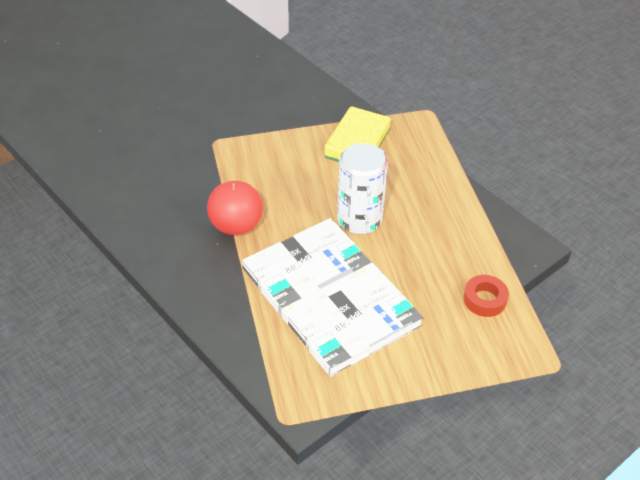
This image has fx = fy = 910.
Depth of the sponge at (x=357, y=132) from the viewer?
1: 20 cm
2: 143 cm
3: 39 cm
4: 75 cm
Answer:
2
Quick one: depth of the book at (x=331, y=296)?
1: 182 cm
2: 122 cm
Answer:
2
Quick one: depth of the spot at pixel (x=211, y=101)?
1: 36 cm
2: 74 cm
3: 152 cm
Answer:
3
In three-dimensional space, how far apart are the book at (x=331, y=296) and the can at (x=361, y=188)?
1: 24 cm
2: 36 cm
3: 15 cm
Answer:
3
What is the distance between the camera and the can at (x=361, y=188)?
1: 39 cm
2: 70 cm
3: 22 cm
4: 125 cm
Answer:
4
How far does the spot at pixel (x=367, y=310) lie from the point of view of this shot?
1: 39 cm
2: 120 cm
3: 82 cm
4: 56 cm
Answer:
2
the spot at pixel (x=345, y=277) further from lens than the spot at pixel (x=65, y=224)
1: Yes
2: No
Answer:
2
